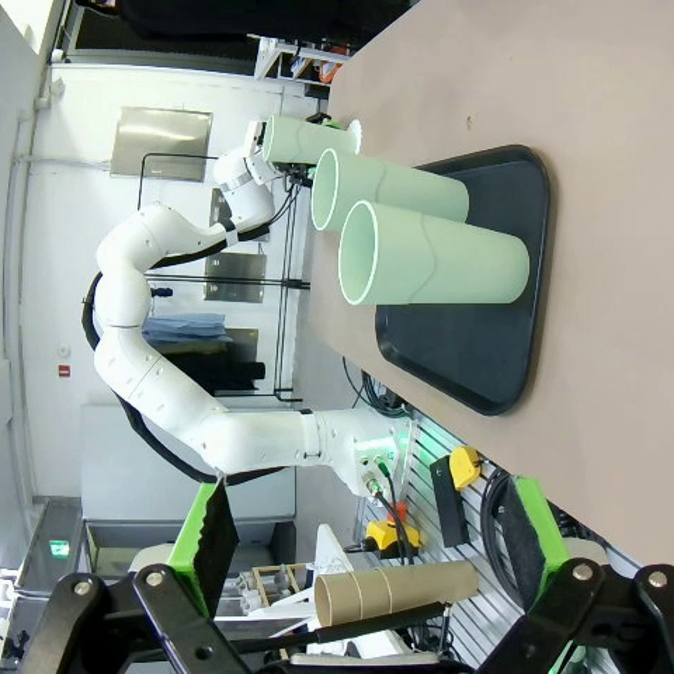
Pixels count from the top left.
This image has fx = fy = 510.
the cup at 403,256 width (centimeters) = 7
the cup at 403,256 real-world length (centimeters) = 17
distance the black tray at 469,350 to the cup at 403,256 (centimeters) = 19
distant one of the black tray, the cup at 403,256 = black tray
